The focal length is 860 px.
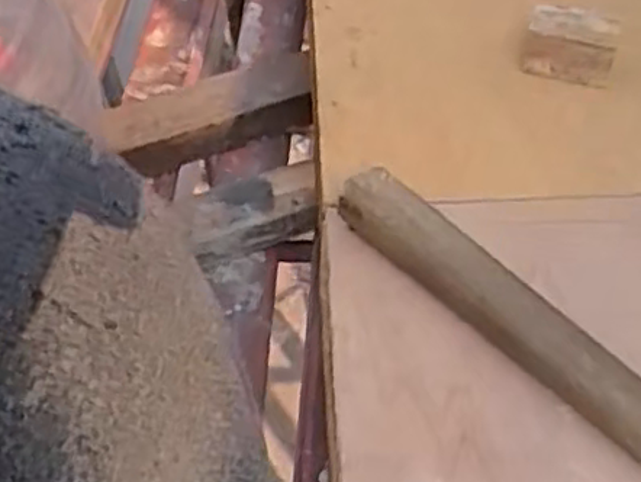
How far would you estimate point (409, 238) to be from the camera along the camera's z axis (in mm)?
505

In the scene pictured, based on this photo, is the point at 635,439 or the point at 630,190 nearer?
the point at 635,439

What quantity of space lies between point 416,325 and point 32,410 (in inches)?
13.54

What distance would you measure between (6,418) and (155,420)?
0.037 meters

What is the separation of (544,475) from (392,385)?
92 millimetres

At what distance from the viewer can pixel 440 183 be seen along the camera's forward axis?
0.577m

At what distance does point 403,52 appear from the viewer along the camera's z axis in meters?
0.673

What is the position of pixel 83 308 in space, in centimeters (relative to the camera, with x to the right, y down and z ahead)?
(-4.4, 1.3, 16.9)

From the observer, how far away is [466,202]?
22.30 inches

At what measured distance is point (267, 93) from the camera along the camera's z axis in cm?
82.6

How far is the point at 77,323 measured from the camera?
0.168m

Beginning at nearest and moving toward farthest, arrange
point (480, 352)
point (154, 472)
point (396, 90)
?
point (154, 472)
point (480, 352)
point (396, 90)

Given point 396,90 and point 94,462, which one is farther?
point 396,90

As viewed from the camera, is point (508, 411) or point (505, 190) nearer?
point (508, 411)

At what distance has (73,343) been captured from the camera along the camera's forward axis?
0.167 m

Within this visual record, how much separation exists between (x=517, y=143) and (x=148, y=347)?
45.3 cm

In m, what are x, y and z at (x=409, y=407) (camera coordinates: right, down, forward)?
(0.047, 0.087, 0.450)

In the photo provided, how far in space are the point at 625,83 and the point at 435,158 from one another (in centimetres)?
18.4

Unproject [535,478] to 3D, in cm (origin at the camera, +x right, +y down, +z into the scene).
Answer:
(10.7, 11.8, 41.9)

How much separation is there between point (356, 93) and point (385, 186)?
0.142 meters

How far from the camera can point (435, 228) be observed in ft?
1.636

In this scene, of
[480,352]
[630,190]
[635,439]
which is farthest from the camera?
[630,190]

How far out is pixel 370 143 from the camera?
2.001 feet
